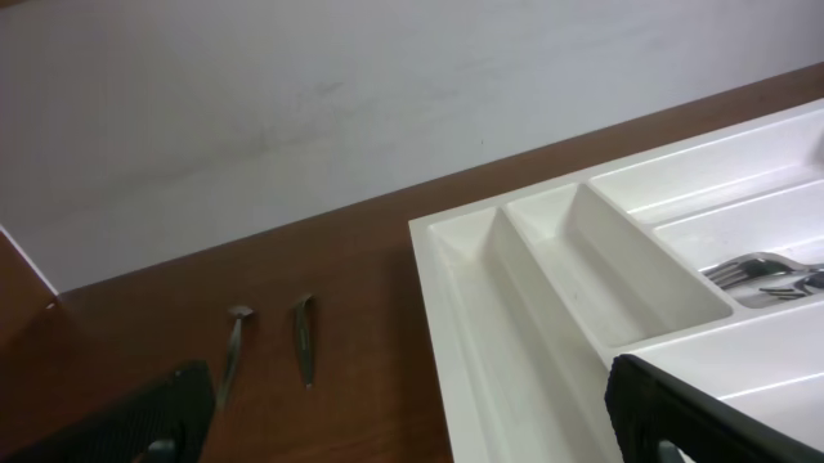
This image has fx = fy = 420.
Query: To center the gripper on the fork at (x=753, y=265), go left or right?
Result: right
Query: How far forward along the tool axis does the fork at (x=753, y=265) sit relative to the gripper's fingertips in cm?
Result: 20.0 centimeters
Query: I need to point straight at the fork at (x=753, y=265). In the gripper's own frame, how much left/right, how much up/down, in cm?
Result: 25.7 centimeters to the right; 8.8 centimeters down
